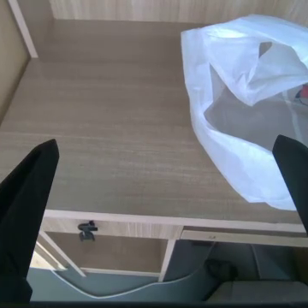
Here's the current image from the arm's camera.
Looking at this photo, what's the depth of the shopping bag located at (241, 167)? 333 mm.
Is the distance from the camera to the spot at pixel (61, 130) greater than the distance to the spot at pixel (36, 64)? No.
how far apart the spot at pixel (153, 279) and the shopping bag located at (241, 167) 771 mm.
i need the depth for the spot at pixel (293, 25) 401 mm.
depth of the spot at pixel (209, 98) 333 mm.
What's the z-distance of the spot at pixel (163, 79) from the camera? 525 mm.
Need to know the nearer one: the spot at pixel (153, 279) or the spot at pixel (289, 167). The spot at pixel (289, 167).
